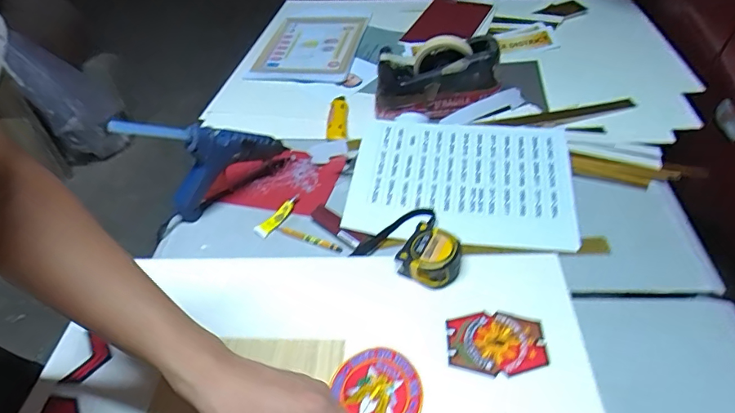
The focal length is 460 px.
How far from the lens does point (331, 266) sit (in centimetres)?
59.9

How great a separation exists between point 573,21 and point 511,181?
0.521 metres

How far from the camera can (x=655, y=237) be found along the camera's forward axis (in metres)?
0.649

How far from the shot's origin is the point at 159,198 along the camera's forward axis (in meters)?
2.071

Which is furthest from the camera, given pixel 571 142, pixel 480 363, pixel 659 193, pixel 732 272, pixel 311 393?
pixel 732 272

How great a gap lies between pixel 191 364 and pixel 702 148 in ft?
2.593

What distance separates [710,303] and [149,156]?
2069 mm

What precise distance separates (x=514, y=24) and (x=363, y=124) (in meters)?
0.430

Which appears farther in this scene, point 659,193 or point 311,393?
point 659,193

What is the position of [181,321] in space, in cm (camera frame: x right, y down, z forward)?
(-14.6, 9.1, 36.3)

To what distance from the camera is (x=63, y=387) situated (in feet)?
1.626

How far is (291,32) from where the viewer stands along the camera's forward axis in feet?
3.461

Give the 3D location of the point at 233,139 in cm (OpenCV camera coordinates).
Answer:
(-18.5, -9.3, 64.2)

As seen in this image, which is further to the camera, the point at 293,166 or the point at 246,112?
the point at 246,112

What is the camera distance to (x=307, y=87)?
89.0cm

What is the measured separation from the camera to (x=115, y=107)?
2037mm

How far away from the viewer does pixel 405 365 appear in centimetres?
47.3

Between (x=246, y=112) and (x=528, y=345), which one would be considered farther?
(x=246, y=112)

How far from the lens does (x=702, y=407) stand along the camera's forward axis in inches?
18.99

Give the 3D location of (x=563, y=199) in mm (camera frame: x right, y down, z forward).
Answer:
(262, -9, 618)

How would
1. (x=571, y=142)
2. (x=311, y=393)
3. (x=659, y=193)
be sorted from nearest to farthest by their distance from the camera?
(x=311, y=393), (x=659, y=193), (x=571, y=142)

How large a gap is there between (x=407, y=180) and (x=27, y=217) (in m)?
0.449

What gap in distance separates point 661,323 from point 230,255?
0.521 m
